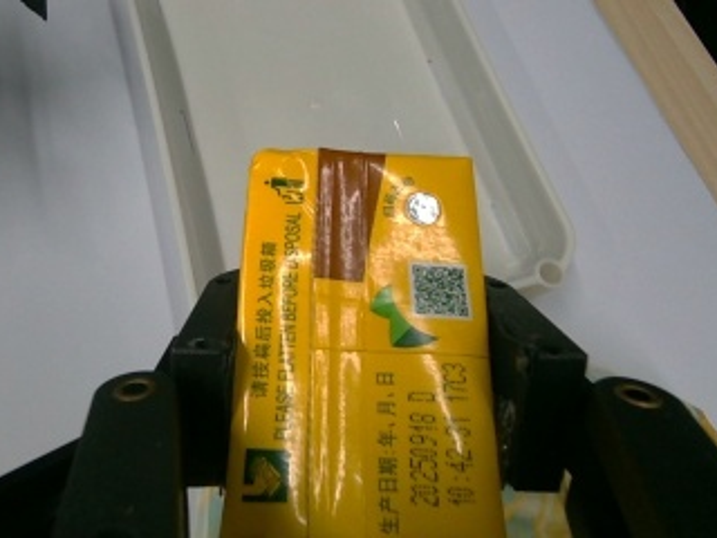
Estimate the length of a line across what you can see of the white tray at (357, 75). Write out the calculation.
Real size ≈ 23.4 cm
Edges: (146, 144), (527, 144)
Size in pixels = 527 - 146 = 381 px
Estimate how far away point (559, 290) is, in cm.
29.5
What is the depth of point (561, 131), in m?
0.334
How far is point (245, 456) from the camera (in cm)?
7.2
